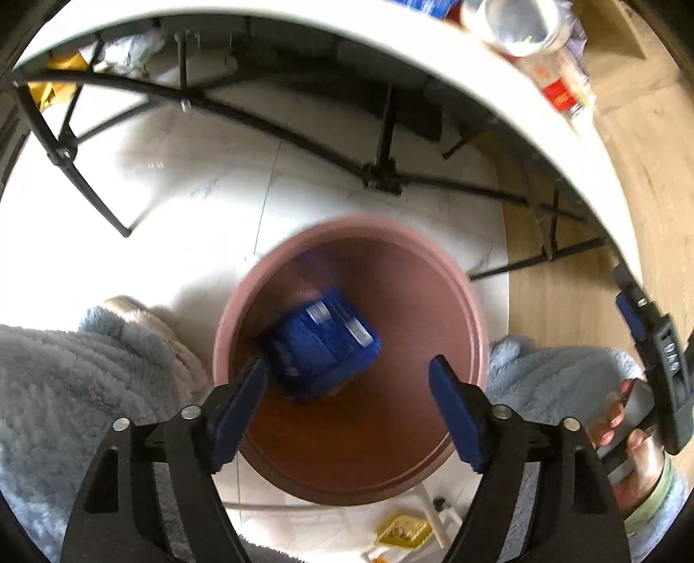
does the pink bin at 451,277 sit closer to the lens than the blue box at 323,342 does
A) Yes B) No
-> A)
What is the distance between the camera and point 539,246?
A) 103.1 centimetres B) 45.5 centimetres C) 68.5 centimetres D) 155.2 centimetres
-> C)
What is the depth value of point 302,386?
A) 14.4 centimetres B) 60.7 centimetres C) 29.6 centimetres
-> C)
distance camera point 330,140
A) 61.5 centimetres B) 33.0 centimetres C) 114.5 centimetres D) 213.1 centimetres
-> A)
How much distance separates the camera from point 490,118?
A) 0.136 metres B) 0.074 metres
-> B)
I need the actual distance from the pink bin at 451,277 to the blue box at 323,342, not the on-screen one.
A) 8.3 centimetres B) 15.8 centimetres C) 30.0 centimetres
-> B)
